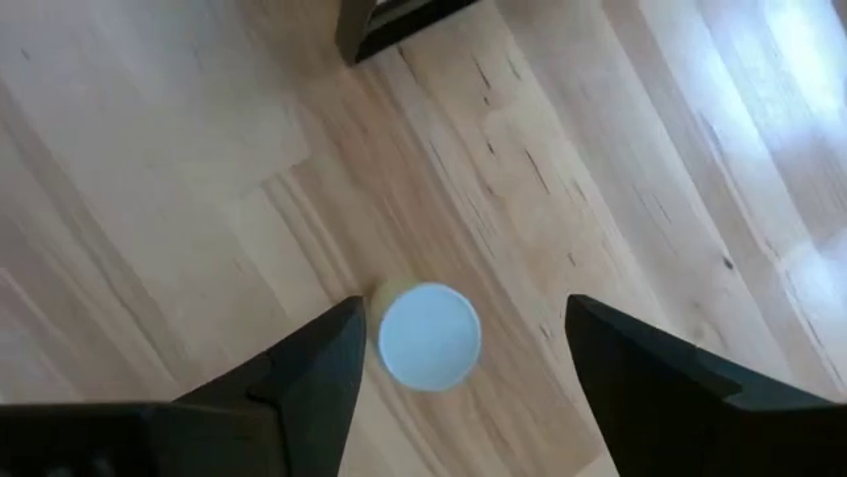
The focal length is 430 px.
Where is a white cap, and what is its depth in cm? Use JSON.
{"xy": [430, 333], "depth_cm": 10.3}
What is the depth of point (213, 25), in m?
0.148
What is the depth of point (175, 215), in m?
0.147
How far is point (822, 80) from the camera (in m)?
0.204
